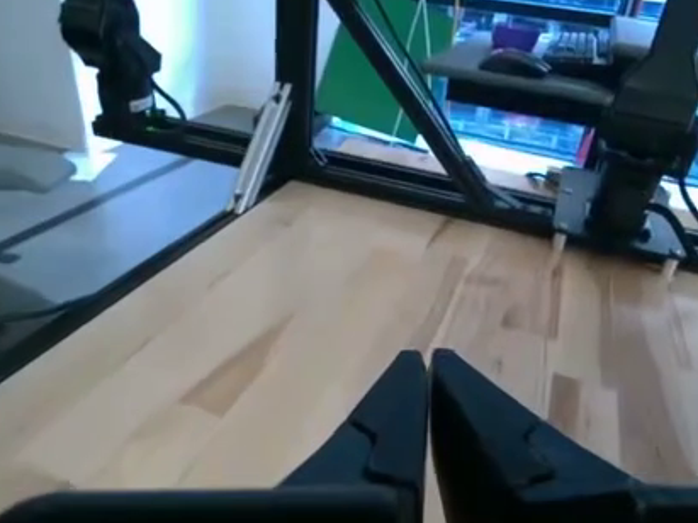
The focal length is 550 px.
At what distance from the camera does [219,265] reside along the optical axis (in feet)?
1.555

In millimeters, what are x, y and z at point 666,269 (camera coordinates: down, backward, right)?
(7, -517, 310)

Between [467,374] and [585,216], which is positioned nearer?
[467,374]

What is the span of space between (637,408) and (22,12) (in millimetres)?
3038

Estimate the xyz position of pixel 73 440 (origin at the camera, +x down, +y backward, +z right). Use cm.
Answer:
(9.8, -30.3, -15.0)

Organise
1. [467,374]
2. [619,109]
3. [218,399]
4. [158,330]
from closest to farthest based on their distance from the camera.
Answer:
[467,374], [218,399], [158,330], [619,109]

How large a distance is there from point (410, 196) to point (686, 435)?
0.367 metres

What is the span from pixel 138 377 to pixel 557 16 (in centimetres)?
313.8

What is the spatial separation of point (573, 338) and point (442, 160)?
0.843 ft

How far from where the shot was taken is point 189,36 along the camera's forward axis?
327.6 centimetres

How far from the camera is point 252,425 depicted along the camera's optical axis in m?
0.320

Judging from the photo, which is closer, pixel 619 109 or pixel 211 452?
pixel 211 452

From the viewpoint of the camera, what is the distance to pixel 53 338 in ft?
1.228

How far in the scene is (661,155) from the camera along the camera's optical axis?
1.621 ft

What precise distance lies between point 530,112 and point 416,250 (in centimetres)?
57.8

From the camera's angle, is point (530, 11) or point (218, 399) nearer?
point (218, 399)

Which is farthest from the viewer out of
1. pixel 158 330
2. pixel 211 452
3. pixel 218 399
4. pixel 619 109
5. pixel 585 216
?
pixel 585 216

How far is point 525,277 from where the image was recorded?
0.498 metres

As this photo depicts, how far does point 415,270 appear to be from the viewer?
492mm

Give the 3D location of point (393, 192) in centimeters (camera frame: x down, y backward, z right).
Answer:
(-7.8, -62.4, 5.1)

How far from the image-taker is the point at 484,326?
0.426 m

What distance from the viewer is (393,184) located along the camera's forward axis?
0.630 meters

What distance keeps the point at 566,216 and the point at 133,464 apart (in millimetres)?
461
